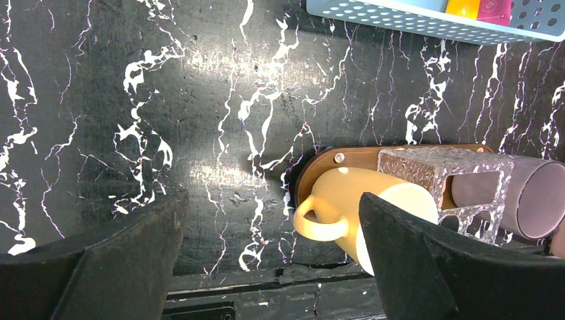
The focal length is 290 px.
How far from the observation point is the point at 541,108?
0.45 meters

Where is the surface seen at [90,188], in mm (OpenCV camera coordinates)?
(-174, 24, 266)

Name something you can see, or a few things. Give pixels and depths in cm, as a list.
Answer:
- tray (360, 158): 32.2 cm

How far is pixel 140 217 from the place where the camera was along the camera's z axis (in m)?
0.10

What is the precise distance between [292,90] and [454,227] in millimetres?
215

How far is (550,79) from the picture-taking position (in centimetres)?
44.0

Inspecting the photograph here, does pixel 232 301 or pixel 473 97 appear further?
pixel 473 97

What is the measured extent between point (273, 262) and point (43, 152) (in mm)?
257

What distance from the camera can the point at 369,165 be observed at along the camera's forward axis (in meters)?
0.33

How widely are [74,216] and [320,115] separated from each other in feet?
0.88

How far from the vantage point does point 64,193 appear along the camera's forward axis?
10.22 inches

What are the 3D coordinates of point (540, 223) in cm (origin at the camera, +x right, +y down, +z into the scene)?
(30.6, 7.1, 33.0)

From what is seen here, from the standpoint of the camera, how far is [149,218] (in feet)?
0.35

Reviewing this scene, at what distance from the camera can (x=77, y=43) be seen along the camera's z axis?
0.24 meters

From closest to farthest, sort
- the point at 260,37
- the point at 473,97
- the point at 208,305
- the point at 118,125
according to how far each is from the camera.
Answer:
the point at 118,125
the point at 260,37
the point at 208,305
the point at 473,97

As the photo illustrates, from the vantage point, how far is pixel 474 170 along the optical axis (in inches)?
10.67

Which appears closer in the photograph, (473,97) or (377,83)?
(377,83)

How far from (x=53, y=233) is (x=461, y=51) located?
20.00 inches
